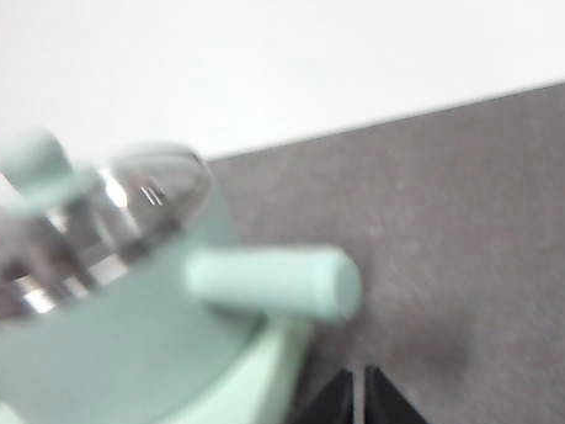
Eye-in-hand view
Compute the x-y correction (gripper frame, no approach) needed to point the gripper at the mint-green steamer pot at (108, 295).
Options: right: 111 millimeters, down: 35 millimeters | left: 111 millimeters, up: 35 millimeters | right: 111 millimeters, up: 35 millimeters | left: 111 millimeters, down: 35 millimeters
left: 111 millimeters, down: 35 millimeters
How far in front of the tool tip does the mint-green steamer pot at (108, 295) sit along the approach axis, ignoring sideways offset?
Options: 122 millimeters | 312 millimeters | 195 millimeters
122 millimeters
